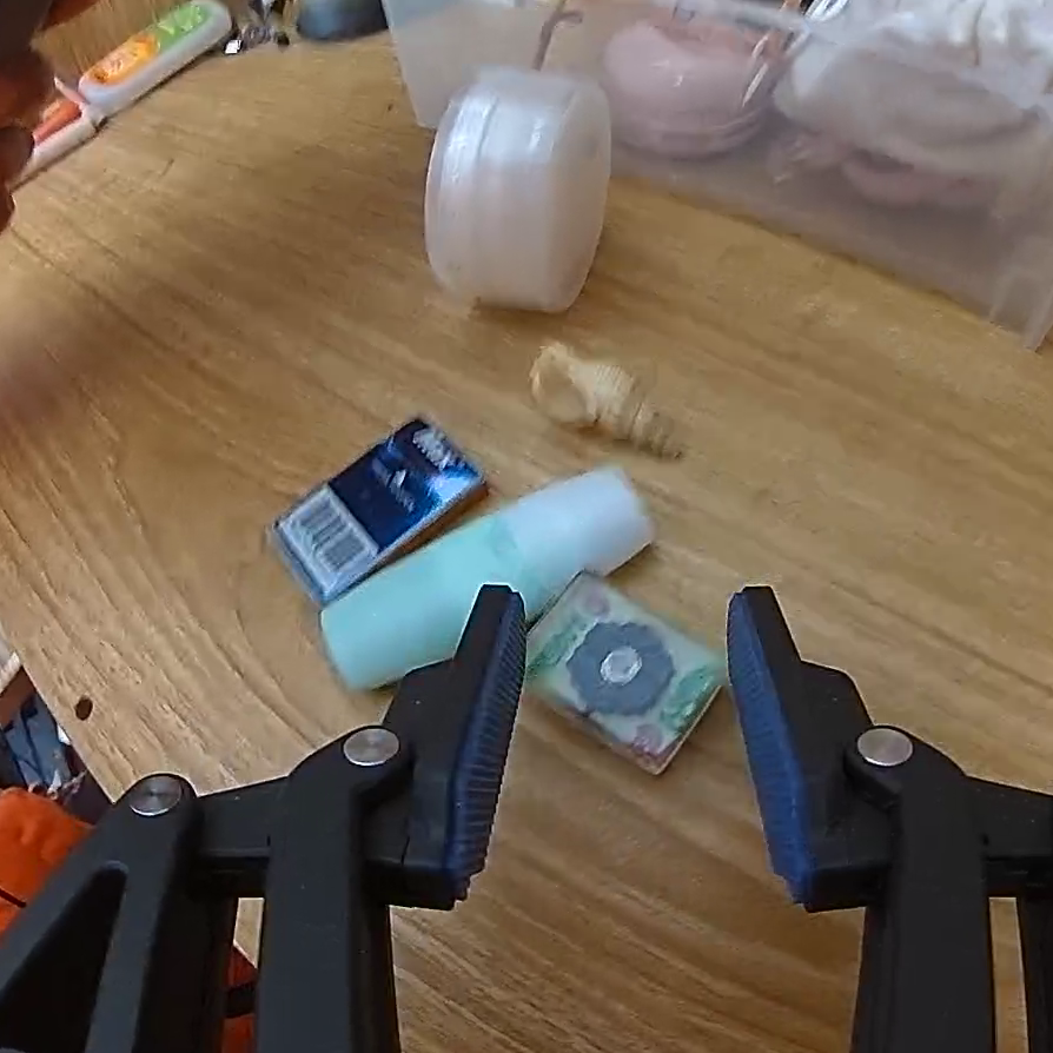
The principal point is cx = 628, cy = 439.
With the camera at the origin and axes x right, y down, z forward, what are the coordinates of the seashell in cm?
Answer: (-0.5, -0.9, 16.9)
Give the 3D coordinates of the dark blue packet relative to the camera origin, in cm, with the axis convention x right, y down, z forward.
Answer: (-5.4, 1.8, 15.7)
